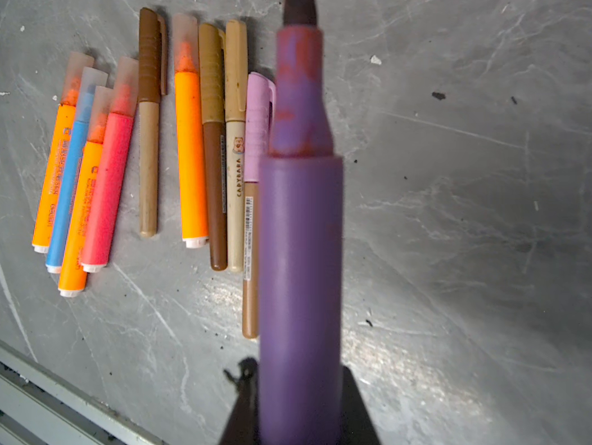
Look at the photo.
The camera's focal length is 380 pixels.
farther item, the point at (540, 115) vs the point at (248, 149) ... the point at (248, 149)
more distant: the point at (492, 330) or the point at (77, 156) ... the point at (77, 156)
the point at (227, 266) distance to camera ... 22.6 cm
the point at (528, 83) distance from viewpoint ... 17.0 cm
